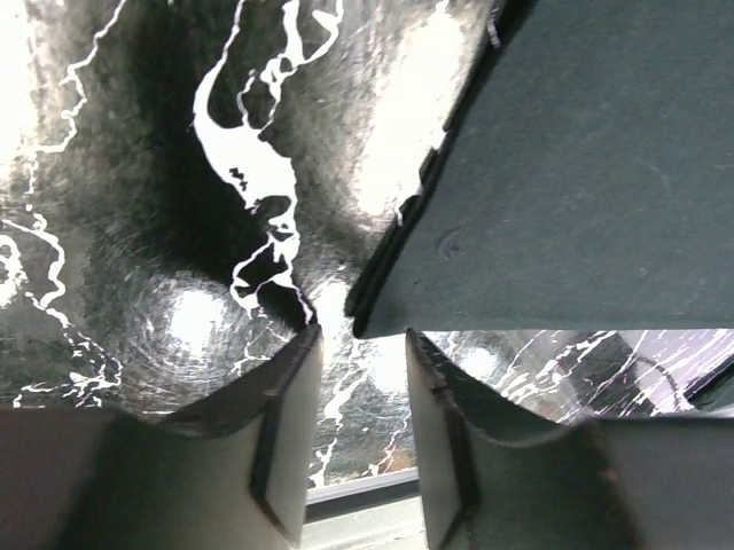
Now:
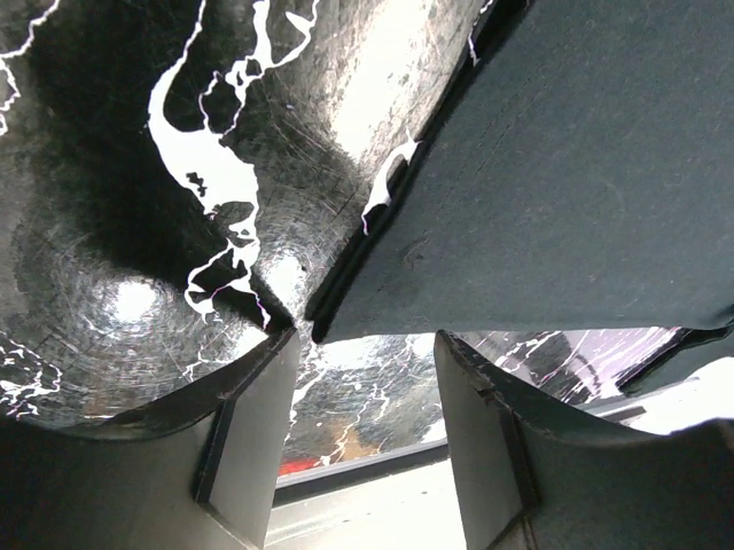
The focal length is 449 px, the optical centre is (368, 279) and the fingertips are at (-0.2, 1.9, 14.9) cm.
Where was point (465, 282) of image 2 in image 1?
[504, 275]
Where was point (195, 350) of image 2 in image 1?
[242, 346]
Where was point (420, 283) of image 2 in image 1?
[458, 276]
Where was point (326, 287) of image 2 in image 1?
[363, 281]
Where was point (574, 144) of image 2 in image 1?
[608, 126]
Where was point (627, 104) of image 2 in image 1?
[663, 80]
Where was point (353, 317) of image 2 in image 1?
[392, 312]
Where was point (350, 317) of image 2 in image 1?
[388, 312]
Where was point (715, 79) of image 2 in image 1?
out of view
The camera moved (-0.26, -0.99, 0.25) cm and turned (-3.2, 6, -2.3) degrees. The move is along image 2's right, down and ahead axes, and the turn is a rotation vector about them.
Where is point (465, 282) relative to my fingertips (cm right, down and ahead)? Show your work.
Match in image 1: (504, 275)
Lens distortion: small
With the camera's turn undone = (504, 275) rotated by (3.2, -6, 2.3) degrees = (455, 255)
Disparity in y = 255 - 282 = -27 px
Pixels from centre = 255 - 279 = -24 px
Depth = (focal length * move down - pixels from centre * move ahead) / disparity = (449 * (-0.99) - (-24) * 0.25) / (-27) = (-444.51 - (-6)) / (-27) = -438.51 / (-27) = 16.2 cm
Right of the camera = (x - centre x) * depth / focal length = (465 - 368) * 16.2 / 449 = 3.5 cm
Down from the camera = (y - centre y) * depth / focal length = (282 - 279) * 16.2 / 449 = 0.1 cm
From the fingertips = (right, down, depth) - fingertips = (3.5, 0.1, 16.2) - (-0.2, 1.9, 14.9) = (3.7, -1.8, 1.3) cm
Between the fingers? no
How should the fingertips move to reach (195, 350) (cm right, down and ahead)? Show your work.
Match in image 1: (242, 346)
Lens distortion: small
With the camera's turn undone = (242, 346) rotated by (3.2, -6, 2.3) degrees = (188, 316)
Disparity in y = 316 - 350 = -34 px
Pixels from centre = 316 - 279 = 37 px
Depth = (focal length * move down - pixels from centre * move ahead) / disparity = (449 * (-0.99) - 37 * 0.25) / (-34) = (-444.51 - 9.25) / (-34) = -453.76 / (-34) = 13.3 cm
Right of the camera = (x - centre x) * depth / focal length = (195 - 368) * 13.3 / 449 = -5.1 cm
Down from the camera = (y - centre y) * depth / focal length = (350 - 279) * 13.3 / 449 = 2.1 cm
From the fingertips = (right, down, depth) - fingertips = (-5.1, 2.1, 13.3) - (-0.2, 1.9, 14.9) = (-4.9, 0.2, -1.6) cm
Between the fingers? no
